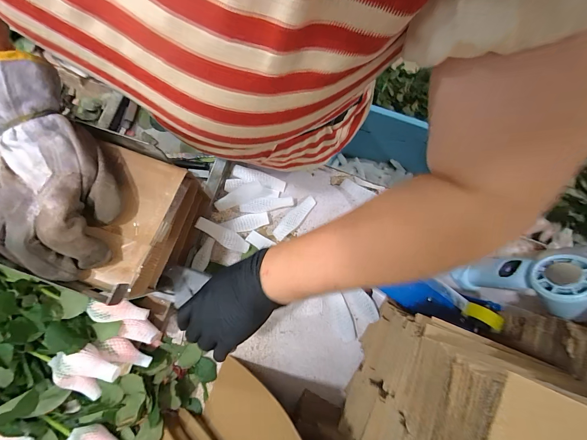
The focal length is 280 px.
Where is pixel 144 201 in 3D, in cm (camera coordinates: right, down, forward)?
(-16.1, -2.0, 30.6)

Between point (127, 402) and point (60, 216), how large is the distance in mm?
312

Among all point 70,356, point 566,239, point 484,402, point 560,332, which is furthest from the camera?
point 566,239

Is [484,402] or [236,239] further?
[236,239]

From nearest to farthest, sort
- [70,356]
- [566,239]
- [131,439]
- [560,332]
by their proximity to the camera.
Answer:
1. [560,332]
2. [70,356]
3. [131,439]
4. [566,239]

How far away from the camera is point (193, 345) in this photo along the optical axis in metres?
0.44

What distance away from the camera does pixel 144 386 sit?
15.92 inches

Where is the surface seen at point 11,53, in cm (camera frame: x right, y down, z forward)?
(-24.2, -14.3, 24.4)

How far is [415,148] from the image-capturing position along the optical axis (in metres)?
1.28

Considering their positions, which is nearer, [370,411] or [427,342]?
[427,342]

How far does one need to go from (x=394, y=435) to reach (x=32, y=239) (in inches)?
15.40

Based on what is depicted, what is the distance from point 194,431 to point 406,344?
0.32 metres

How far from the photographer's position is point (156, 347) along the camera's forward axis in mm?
431

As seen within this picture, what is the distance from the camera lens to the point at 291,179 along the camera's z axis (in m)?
0.49

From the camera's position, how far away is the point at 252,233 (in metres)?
0.46

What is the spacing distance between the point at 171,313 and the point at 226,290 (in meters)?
0.21

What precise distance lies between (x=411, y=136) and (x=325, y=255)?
1.27 metres

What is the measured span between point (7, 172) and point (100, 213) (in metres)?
0.08

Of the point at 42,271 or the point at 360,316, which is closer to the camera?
the point at 42,271

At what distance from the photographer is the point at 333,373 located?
0.45 m

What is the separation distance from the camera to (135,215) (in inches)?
11.85

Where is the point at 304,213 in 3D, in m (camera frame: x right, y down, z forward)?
(0.018, -0.010, 0.471)

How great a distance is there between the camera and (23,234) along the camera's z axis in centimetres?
24.4
